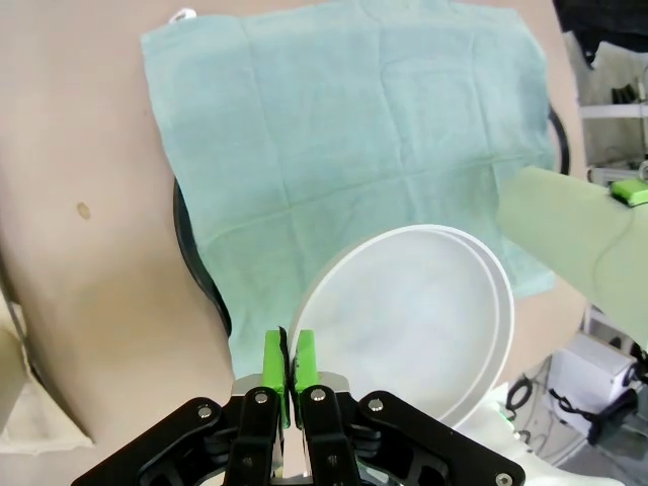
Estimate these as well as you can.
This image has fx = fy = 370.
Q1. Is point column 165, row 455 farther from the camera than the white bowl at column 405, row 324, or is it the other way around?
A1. For point column 165, row 455 versus the white bowl at column 405, row 324, the deeper object is the white bowl at column 405, row 324.

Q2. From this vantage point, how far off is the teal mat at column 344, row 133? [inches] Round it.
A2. Along the camera's viewing axis, the teal mat at column 344, row 133 is 12in out.

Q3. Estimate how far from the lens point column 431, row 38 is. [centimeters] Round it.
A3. Point column 431, row 38 appears at a camera distance of 30cm.

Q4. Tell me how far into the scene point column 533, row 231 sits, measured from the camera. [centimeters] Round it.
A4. Point column 533, row 231 has a depth from the camera of 25cm.

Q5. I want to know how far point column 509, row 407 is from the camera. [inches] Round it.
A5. From where the picture was taken, point column 509, row 407 is about 69in away.

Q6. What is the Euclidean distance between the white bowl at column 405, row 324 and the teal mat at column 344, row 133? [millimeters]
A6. The vector from the white bowl at column 405, row 324 to the teal mat at column 344, row 133 has a length of 189mm.

